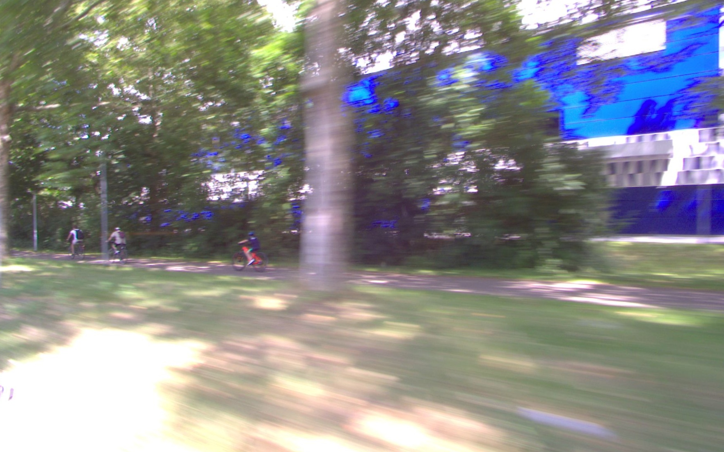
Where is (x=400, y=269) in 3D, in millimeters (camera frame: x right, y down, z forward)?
(1499, 1645, 15697)

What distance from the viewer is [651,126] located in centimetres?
2477

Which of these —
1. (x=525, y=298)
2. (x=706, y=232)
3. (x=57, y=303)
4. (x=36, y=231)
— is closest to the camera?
(x=57, y=303)

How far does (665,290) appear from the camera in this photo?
998 cm

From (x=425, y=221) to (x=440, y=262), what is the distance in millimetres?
1974

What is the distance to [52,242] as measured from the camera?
33.1 m

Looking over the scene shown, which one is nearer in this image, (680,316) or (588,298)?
(680,316)

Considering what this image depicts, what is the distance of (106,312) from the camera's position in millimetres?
5943

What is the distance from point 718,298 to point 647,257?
1055cm

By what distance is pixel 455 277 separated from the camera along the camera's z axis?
13219 mm

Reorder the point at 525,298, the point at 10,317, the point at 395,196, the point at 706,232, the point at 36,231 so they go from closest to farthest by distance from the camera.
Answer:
the point at 10,317 → the point at 525,298 → the point at 395,196 → the point at 706,232 → the point at 36,231

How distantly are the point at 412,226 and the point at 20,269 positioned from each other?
13.0 meters

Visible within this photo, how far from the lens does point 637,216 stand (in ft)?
82.5

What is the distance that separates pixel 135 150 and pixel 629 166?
30.3 metres

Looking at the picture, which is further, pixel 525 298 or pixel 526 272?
pixel 526 272

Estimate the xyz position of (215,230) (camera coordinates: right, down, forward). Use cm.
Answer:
(-799, 26, 2210)

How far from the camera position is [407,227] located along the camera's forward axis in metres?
16.3

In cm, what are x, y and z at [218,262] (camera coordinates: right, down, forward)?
(-717, 173, 2022)

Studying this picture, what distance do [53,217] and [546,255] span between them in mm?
38143

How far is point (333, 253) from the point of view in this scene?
643 centimetres

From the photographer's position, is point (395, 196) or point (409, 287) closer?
point (409, 287)

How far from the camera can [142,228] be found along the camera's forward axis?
28275mm

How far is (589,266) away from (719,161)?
15675 millimetres
